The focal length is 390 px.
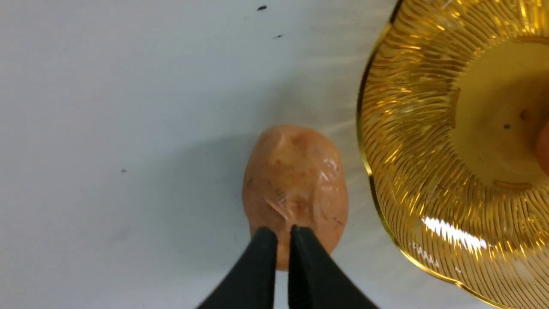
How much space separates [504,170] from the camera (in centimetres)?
27.5

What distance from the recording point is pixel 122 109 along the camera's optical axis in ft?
0.878

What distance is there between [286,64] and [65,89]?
0.151 meters

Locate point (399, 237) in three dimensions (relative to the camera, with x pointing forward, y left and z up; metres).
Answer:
(0.247, -0.078, -0.050)

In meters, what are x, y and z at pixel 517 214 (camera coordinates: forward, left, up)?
(0.280, -0.173, -0.040)

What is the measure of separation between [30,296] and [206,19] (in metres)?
0.238

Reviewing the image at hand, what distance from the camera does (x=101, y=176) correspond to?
273 mm

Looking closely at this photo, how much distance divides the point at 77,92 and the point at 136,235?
10.7 cm

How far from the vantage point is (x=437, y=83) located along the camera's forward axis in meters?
0.261

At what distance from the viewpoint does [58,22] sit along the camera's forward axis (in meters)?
0.259

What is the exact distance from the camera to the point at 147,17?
260 mm

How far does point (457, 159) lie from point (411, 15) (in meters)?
0.106

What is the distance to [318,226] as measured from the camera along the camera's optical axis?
0.704 feet

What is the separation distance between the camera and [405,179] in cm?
26.2

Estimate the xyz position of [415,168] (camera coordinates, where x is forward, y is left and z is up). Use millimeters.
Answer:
(266, -96, -6)

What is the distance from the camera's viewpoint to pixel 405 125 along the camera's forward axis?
0.855 ft

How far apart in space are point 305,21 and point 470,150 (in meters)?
0.145

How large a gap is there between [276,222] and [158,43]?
147 mm
